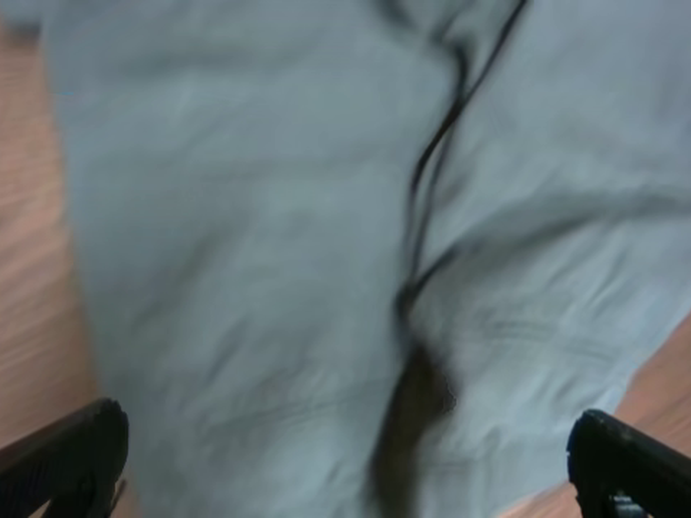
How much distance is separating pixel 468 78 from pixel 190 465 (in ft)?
1.03

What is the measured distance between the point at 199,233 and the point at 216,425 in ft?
0.39

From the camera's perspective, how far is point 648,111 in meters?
0.37

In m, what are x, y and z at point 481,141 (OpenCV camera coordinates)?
(0.097, -0.083, 0.331)

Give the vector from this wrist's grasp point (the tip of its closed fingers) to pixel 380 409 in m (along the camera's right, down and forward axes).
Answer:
(0.024, 0.068, 0.220)

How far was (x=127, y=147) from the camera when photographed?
10.62 inches

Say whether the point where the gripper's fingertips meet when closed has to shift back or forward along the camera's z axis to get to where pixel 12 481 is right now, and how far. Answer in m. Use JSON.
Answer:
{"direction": "back", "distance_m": 0.030}

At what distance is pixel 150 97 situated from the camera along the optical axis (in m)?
0.27

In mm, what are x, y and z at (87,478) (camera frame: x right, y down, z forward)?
(-46, 39, 83)

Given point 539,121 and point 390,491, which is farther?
point 539,121

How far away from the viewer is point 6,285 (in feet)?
0.84

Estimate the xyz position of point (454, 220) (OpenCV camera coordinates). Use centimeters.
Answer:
(7.6, -2.7, 32.6)

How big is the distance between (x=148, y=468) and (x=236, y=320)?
100mm

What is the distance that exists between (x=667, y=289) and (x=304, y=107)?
1.053 ft

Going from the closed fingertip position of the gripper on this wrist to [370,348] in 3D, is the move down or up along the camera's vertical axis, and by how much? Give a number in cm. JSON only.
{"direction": "down", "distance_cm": 2.6}

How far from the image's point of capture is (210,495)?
0.940 ft

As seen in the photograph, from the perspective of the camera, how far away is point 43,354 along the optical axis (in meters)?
0.26

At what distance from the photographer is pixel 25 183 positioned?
25.6cm

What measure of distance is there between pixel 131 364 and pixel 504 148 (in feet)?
0.94

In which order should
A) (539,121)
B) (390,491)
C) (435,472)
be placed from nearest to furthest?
(435,472), (390,491), (539,121)

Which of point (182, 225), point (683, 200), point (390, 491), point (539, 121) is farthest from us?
point (683, 200)

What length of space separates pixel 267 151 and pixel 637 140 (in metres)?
0.29

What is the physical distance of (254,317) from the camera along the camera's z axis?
0.29 metres

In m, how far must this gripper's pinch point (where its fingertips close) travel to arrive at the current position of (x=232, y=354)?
0.21

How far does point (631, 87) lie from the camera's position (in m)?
0.37

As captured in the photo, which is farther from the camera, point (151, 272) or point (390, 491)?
point (390, 491)

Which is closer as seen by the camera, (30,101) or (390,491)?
(30,101)
